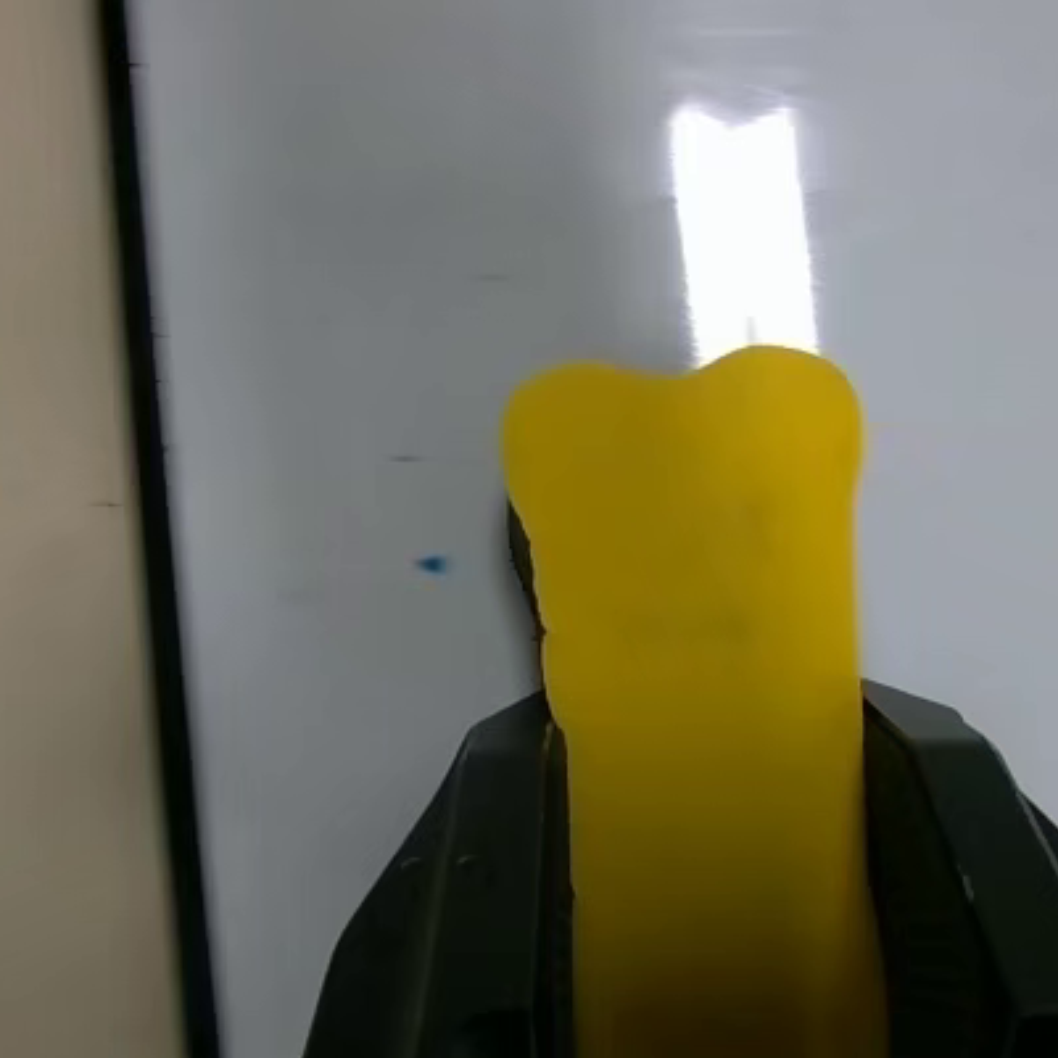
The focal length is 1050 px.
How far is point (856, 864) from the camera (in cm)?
8.3
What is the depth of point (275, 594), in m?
0.117
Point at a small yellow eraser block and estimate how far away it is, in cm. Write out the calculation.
Pixel: (682, 502)
Opposite edges: (568, 750), (860, 735)
Apparent size = sqrt((860 - 568)^2 + (750 - 735)^2) = 292 px
Real size ≈ 2.4 cm
Depth = focal length * real size / apparent size = 1050 * 2.4 / 292 = 8.6 cm
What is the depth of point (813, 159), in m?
0.120
